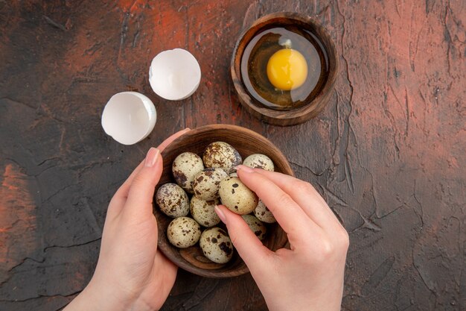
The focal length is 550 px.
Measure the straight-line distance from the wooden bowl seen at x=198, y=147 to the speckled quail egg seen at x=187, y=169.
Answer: 0.029m.
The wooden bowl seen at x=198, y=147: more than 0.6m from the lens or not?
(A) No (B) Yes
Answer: A
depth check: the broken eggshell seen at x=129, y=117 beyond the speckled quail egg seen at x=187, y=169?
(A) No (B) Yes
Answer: B
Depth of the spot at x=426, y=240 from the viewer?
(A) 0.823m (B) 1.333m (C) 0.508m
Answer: C
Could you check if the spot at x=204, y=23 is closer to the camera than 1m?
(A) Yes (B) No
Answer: A
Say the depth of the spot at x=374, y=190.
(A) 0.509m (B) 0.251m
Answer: A
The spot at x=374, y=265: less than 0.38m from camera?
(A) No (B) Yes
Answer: A
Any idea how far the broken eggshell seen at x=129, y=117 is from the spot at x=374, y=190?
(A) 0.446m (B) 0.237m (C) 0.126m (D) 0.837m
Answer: B
